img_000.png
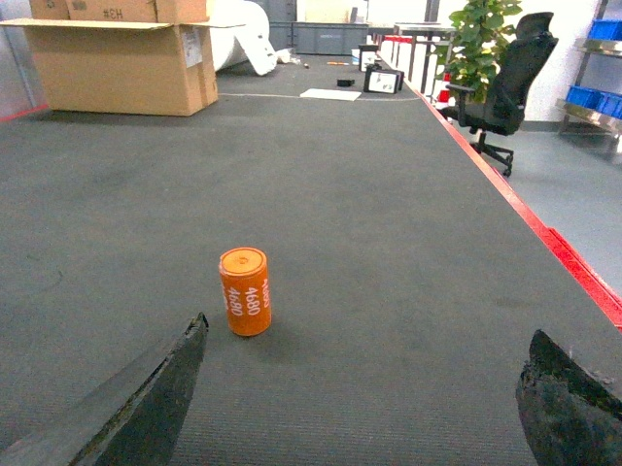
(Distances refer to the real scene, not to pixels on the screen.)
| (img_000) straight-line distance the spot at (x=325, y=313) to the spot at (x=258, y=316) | 8 cm |
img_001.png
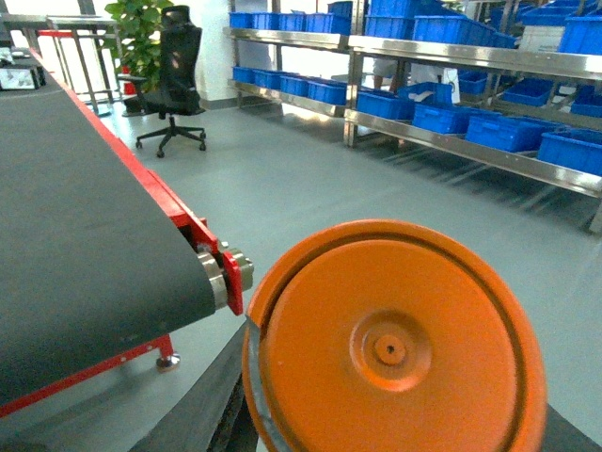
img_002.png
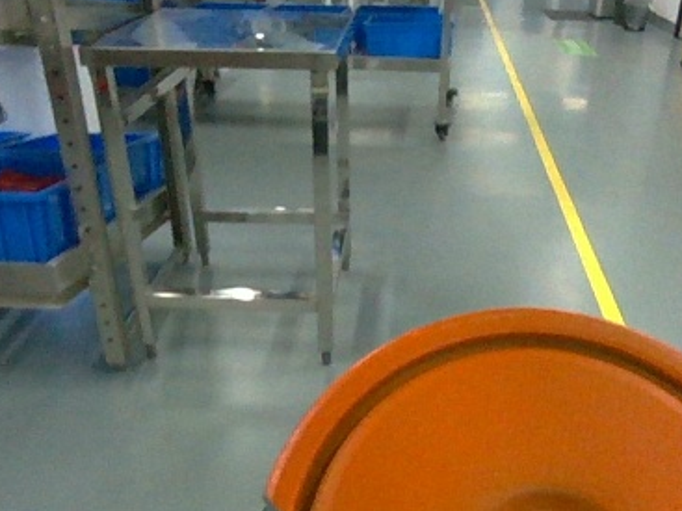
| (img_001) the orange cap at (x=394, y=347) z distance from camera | 7 cm |
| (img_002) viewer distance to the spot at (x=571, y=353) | 7 cm |
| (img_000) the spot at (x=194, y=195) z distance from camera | 70 cm |
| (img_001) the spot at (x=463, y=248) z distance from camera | 7 cm |
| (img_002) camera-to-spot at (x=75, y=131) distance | 165 cm |
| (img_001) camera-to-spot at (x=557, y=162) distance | 213 cm |
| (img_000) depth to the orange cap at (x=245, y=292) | 37 cm |
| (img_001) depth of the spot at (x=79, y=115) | 112 cm |
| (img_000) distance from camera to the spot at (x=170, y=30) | 106 cm |
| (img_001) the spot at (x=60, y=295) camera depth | 44 cm |
